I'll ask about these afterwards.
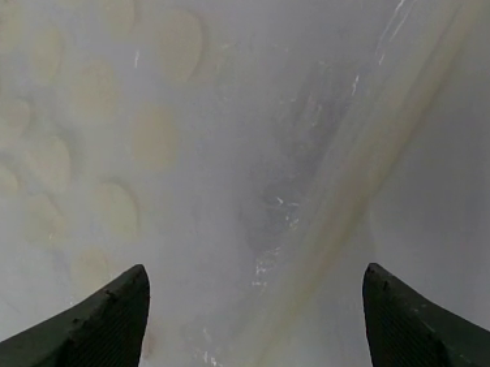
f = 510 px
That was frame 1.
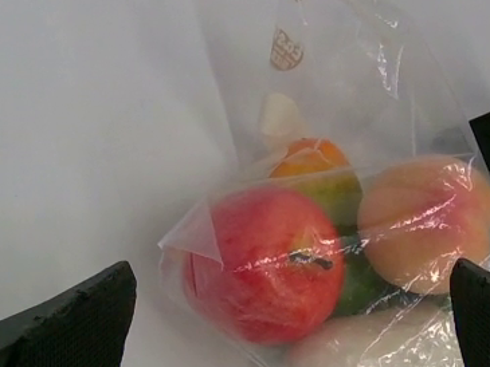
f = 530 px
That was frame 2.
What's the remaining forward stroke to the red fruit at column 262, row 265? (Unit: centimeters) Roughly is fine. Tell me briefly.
6 cm forward.
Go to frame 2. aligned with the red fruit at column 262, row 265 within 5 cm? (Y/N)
N
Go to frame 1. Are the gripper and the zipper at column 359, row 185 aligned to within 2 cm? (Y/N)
N
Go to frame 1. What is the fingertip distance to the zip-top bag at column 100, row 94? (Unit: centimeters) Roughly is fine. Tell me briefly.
12 cm, roughly.
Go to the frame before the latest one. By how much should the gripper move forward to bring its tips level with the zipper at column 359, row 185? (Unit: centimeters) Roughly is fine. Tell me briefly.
3 cm in the pointing direction.
